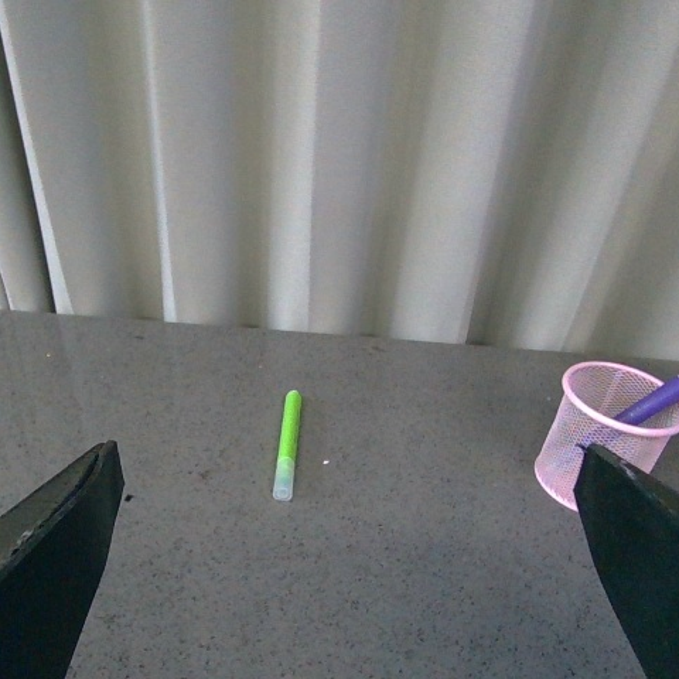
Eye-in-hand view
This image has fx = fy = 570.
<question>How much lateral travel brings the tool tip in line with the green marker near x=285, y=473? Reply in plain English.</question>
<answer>Should be 14 mm left.</answer>
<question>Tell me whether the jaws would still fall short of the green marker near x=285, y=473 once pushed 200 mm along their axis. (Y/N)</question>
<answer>Y</answer>
